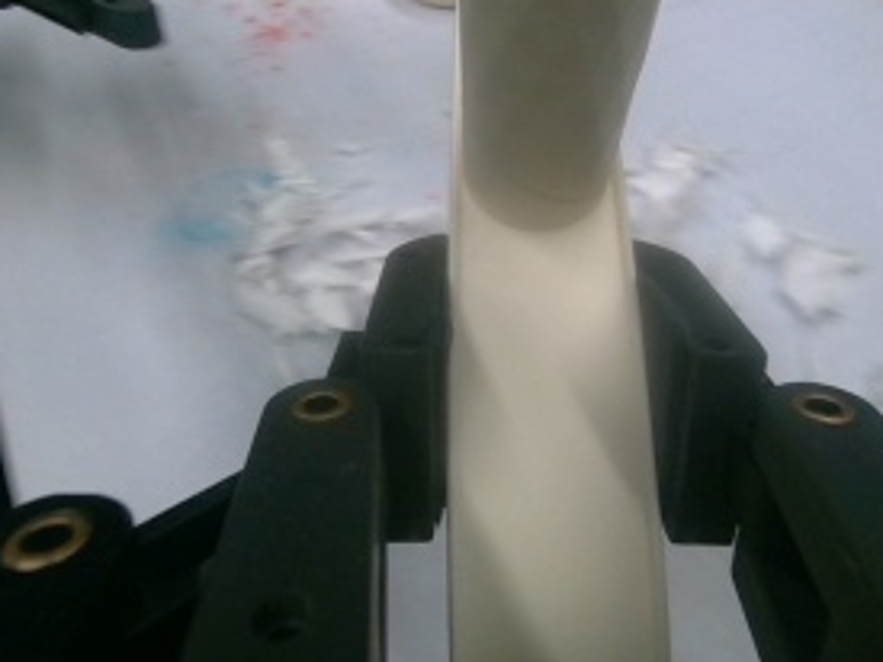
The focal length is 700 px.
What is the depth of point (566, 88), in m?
0.088
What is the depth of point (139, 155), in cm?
32.3
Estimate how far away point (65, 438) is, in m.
0.238
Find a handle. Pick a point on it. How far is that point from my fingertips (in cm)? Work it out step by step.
Where the fingertips would meet: at (532, 316), depth ≈ 11.2 cm
Handle: at (553, 290), depth ≈ 9.4 cm
Ahead = object depth - fingertip depth = 9.4 - 11.2 = -1.8 cm
Right of the fingertips ≈ 0.1 cm
Down from the fingertips ≈ -0.5 cm
Total distance = √(ahead² + right² + down²) = √((-1.8)² + 0.1² + (-0.5)²) = 1.9 cm
